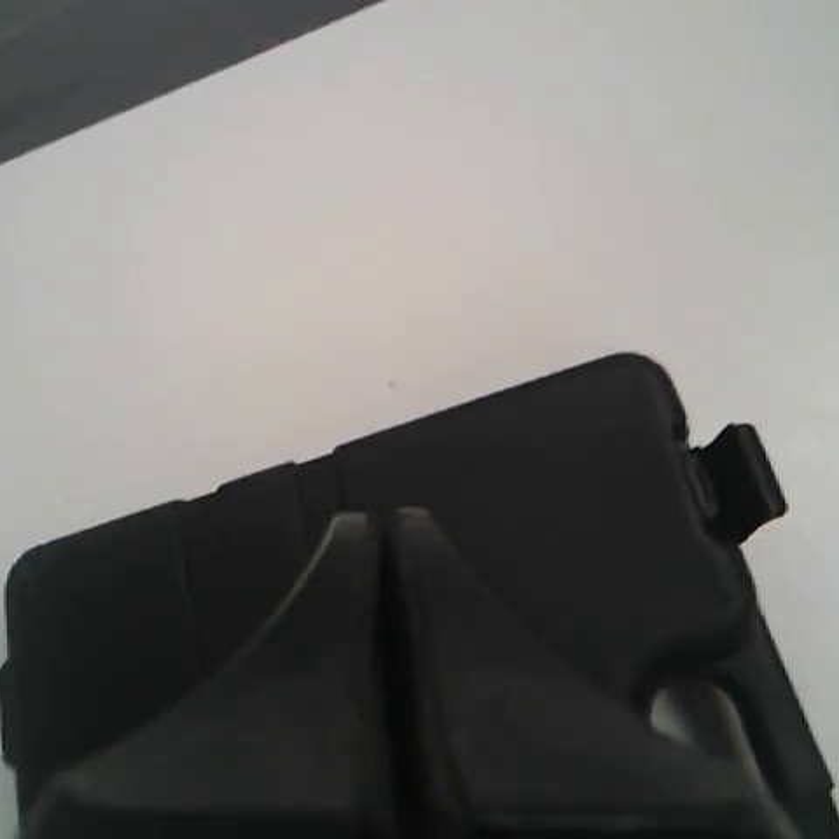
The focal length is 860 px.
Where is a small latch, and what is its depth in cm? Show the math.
Location: (736, 464)
Edge pixels: (716, 435), (754, 529)
Size in the image = sqrt((754 - 716)**2 + (529 - 435)**2) = 101 px
Actual size ~ 2.7 cm
Depth = focal length * actual size / size in the image = 860 * 2.7 / 101 = 23.0 cm
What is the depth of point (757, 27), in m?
0.320
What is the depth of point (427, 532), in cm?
11.0
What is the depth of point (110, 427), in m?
0.335
